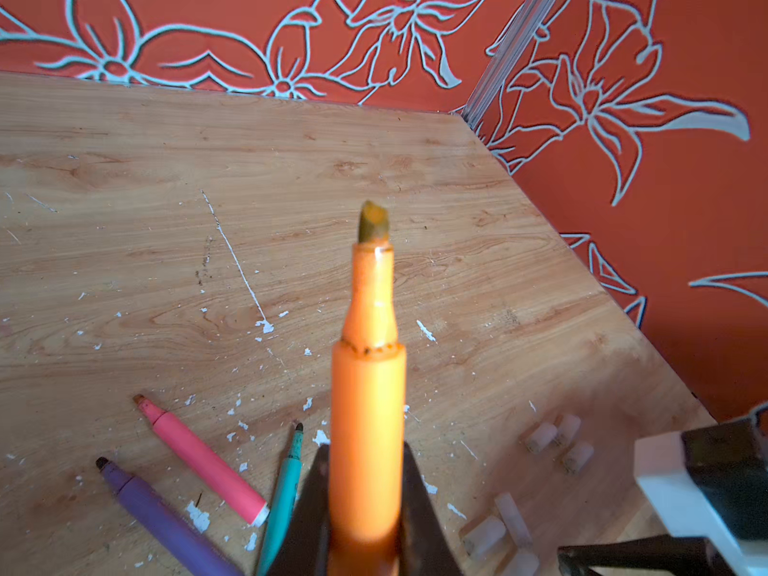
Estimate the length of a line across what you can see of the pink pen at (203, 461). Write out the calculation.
Actual size ~ 12.4 cm
Edges: (135, 395), (264, 519)
Apparent size = sqrt((264 - 135)**2 + (519 - 395)**2) = 179 px
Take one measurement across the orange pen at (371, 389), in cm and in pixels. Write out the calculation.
Actual size ~ 1.5 cm
Edges: (331, 388), (404, 390)
Apparent size = sqrt((404 - 331)**2 + (390 - 388)**2) = 73 px
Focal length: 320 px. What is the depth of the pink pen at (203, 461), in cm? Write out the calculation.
Depth = focal length * actual size / apparent size = 320 * 12.4 / 179 = 22.2 cm
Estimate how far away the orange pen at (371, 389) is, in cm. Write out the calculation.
Depth = focal length * actual size / apparent size = 320 * 1.5 / 73 = 6.6 cm
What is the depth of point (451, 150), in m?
0.624
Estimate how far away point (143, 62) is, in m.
0.441
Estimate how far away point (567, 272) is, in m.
0.525
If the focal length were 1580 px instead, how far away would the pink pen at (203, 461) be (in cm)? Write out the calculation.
Depth = focal length * actual size / apparent size = 1580 * 12.4 / 179 = 109.5 cm
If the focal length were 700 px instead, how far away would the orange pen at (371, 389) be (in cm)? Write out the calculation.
Depth = focal length * actual size / apparent size = 700 * 1.5 / 73 = 14.4 cm
